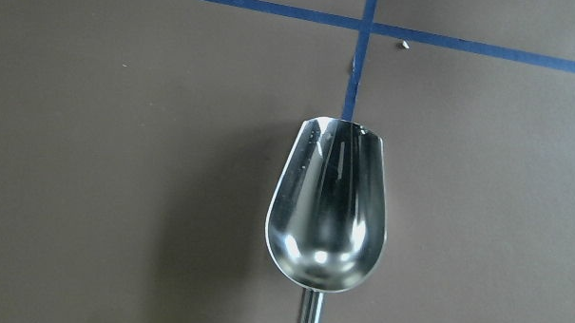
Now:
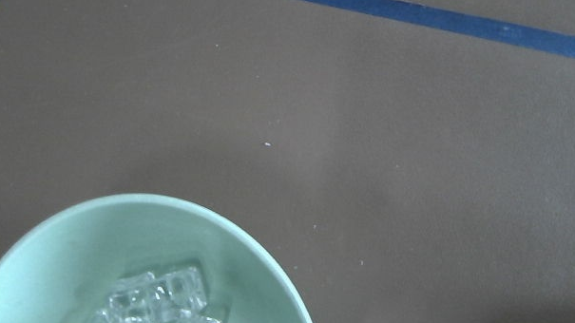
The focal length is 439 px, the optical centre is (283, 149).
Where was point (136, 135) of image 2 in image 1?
[53, 66]
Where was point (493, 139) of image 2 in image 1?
[233, 54]
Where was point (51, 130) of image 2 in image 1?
[4, 67]
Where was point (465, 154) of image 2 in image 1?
[220, 63]
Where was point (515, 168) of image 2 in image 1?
[242, 68]
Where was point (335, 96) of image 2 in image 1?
[157, 38]
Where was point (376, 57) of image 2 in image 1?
[177, 16]
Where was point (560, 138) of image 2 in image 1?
[262, 52]
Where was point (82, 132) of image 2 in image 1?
[22, 66]
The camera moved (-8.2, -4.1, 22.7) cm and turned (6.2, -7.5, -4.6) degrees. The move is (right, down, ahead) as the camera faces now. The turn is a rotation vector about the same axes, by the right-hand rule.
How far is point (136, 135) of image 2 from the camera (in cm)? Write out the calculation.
In image 1: (53, 66)
Lens distortion: small
With the camera's turn undone = (53, 66) rotated by (-6.2, 7.5, 4.6) degrees = (130, 103)
Shift in y = 103 - 135 = -32 px
Pixels from centre = 103 - 149 = -46 px
Depth = (focal length * move down - pixels from centre * move ahead) / shift = (439 * (-4.1) - (-46) * 22.7) / (-32) = (-1799.9 - (-1044.2)) / (-32) = -755.7 / (-32) = 23.6 cm
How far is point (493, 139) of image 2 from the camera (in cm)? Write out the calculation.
In image 1: (233, 54)
Lens distortion: small
With the camera's turn undone = (233, 54) rotated by (-6.2, 7.5, 4.6) degrees = (297, 102)
Shift in x = 297 - 493 = -196 px
Pixels from centre = 297 - 283 = 14 px
Depth = (focal length * move right - pixels from centre * move ahead) / shift = (439 * (-8.2) - 14 * 22.7) / (-196) = (-3599.8 - 317.8) / (-196) = -3917.6 / (-196) = 20.0 cm
